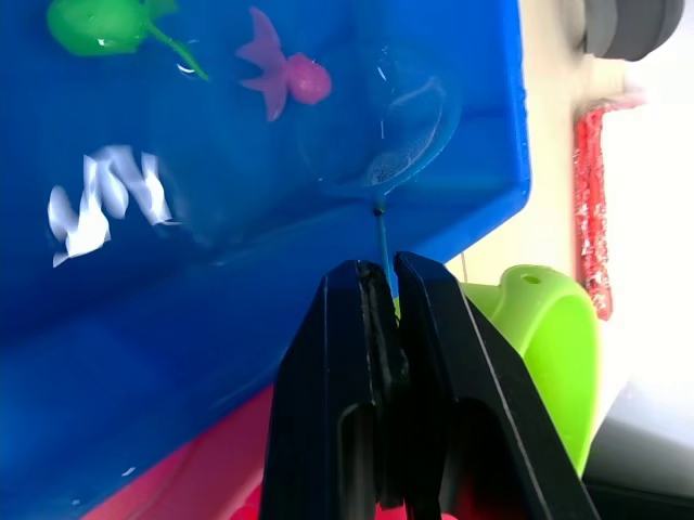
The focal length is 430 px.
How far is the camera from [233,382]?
89 millimetres

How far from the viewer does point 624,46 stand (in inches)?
14.10

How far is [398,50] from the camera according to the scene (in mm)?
178

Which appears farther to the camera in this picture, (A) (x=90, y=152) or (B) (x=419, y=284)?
(A) (x=90, y=152)

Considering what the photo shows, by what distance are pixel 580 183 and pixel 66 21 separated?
43.4 cm

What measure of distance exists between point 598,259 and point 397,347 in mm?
455

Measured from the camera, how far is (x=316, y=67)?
0.166m

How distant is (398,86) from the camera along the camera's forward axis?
18.1 centimetres

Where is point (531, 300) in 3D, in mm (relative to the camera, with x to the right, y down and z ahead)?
(61, 15, 139)

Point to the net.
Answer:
(392, 137)

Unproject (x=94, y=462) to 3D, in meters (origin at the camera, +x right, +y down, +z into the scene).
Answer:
(-0.046, 0.038, 0.077)

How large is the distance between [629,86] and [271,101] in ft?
1.544

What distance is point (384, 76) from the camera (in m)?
0.181

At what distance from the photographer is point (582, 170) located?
1.359ft

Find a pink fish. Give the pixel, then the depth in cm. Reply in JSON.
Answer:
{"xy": [283, 75], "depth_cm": 15.8}

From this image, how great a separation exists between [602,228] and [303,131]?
0.383m

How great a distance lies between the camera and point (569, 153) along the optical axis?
412 millimetres

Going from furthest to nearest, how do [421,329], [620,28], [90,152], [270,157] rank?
[620,28] > [270,157] > [90,152] > [421,329]

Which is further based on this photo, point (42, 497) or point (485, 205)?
point (485, 205)
